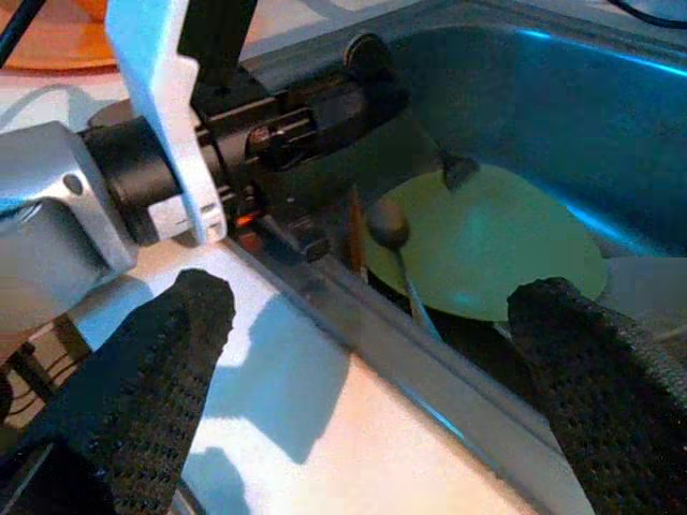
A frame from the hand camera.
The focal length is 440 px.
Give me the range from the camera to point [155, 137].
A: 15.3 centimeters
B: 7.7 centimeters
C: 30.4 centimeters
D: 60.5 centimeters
A
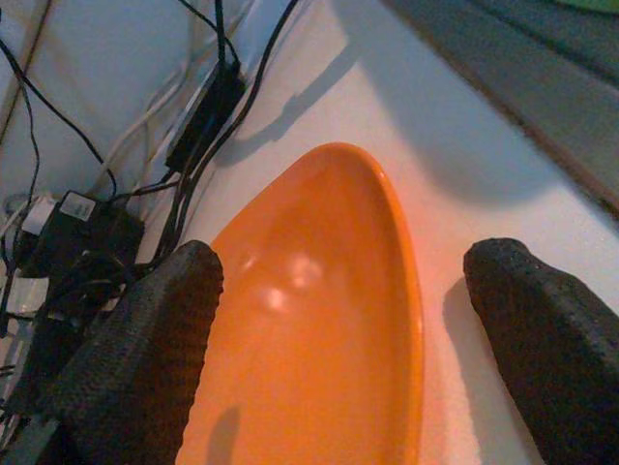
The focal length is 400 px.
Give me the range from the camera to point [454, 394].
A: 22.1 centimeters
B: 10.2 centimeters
B
